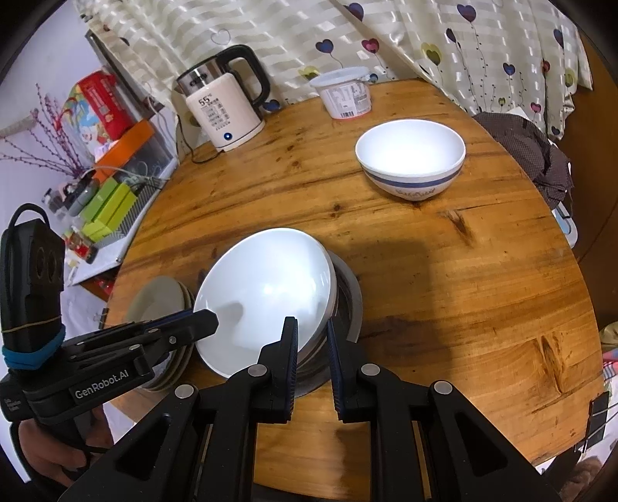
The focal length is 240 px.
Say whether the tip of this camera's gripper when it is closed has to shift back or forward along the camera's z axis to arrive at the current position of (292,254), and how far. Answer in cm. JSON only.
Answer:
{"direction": "forward", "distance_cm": 4.5}

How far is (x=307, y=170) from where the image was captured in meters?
0.335

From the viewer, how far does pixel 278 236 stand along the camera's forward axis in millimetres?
176

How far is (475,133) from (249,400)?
0.417m

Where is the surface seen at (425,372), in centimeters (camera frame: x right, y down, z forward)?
(8.6, 8.2, 14.7)

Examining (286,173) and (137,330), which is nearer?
(137,330)

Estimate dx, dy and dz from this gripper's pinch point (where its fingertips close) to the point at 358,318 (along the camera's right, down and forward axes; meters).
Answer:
(0.033, 0.001, 0.025)

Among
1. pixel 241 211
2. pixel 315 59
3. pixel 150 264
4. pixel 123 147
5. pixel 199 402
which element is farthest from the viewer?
pixel 123 147

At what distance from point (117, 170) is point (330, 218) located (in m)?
0.752

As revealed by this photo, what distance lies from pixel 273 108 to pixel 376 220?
549mm

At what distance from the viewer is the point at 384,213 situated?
0.240m

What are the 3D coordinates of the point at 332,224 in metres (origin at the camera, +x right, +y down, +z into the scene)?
(0.027, -0.042, 0.258)

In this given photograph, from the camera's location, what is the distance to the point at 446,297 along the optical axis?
170 millimetres

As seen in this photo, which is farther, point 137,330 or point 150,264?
point 150,264

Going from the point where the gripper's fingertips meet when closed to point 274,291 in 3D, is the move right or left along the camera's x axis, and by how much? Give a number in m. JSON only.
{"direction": "left", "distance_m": 0.028}

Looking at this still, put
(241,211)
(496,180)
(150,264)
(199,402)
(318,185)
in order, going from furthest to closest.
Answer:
(150,264) > (241,211) > (318,185) > (496,180) > (199,402)

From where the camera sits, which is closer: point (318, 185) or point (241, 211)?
point (318, 185)

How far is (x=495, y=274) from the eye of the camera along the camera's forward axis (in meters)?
0.160

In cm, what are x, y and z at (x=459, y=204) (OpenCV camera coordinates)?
(16.0, -6.1, 21.0)

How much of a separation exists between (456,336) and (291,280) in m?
0.137

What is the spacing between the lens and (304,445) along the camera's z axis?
0.145m

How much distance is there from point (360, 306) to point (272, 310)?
0.219 ft

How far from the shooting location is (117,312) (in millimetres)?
345

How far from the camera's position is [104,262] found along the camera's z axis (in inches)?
20.67

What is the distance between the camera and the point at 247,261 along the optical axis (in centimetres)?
18.7

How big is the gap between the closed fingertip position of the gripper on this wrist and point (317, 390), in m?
0.077

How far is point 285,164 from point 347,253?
222mm
